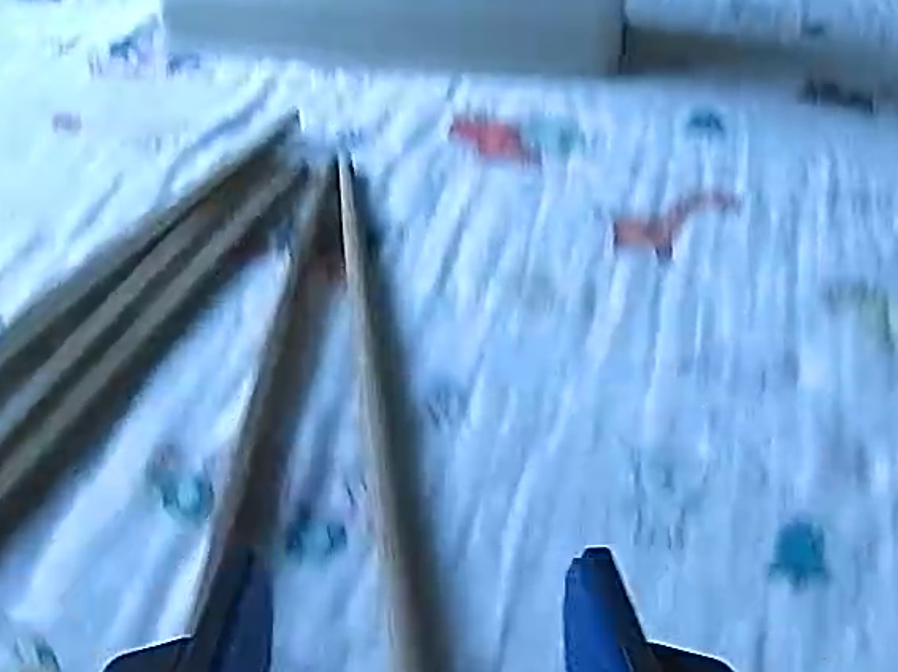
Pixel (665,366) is 0.0 cm above the tabletop.
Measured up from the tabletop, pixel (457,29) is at 1.8 cm.
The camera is 17.2 cm above the tabletop.
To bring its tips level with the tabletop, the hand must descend 5.7 cm.
